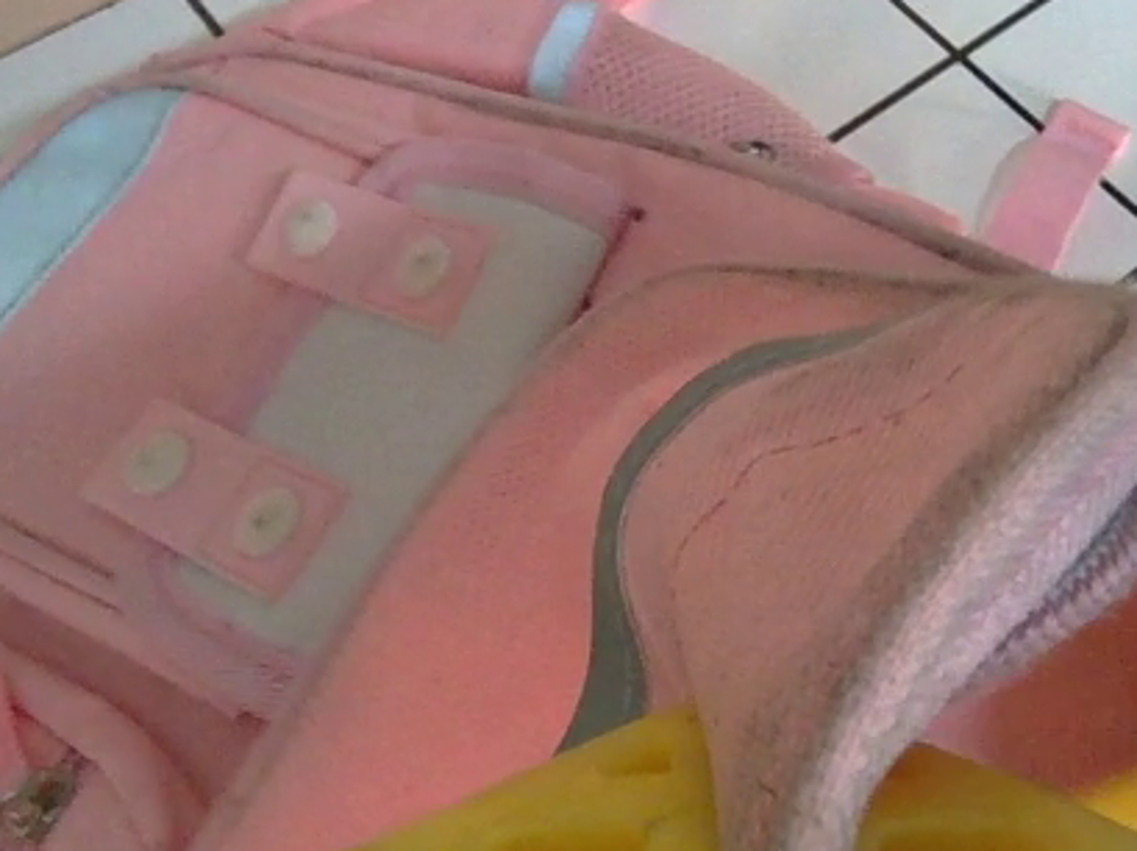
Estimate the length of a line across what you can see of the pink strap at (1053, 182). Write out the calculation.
Actual size ≈ 2.9 cm
Edge pixels: (1008, 156), (1084, 201)
Size in the image = √((1084 - 1008)² + (201 - 156)²) = 88 px
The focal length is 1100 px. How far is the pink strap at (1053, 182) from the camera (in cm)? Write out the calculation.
Depth = focal length · actual size / size in the image = 1100 · 2.9 / 88 = 36.2 cm
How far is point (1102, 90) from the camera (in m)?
0.387
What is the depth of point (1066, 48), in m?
0.395
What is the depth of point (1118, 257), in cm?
35.7
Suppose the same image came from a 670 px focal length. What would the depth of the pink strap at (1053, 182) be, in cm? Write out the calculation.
Depth = focal length · actual size / size in the image = 670 · 2.9 / 88 = 22.1 cm
